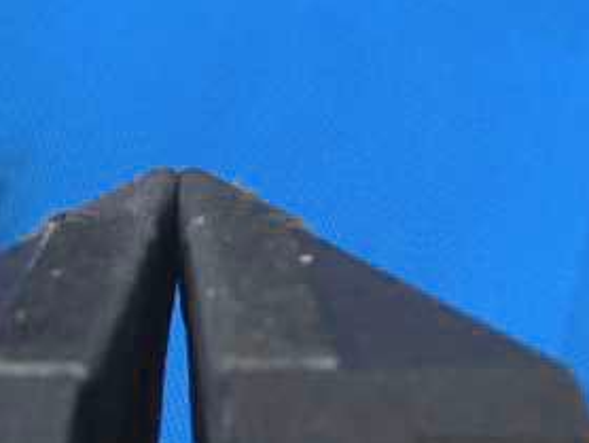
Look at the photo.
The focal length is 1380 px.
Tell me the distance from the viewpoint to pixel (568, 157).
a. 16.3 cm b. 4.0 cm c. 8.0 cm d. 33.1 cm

d

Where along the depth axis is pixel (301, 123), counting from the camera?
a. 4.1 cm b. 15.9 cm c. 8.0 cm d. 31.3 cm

d

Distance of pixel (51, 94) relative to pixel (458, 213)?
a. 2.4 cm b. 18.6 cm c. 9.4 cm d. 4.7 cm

c

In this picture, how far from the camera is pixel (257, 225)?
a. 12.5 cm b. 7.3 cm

a

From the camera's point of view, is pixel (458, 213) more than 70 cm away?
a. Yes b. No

b

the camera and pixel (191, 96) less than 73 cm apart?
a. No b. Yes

b

